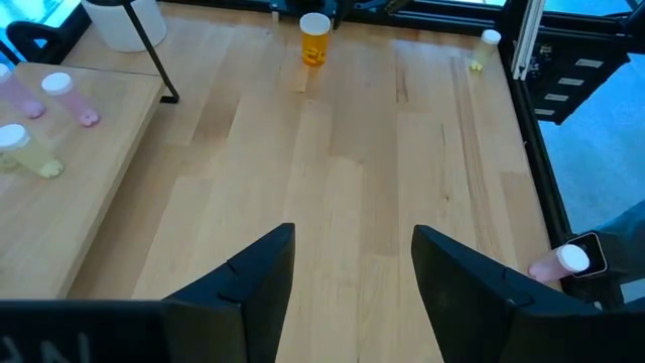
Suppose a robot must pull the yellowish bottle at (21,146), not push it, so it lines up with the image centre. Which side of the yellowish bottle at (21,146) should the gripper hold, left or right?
right
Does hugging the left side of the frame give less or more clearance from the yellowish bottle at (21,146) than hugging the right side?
less
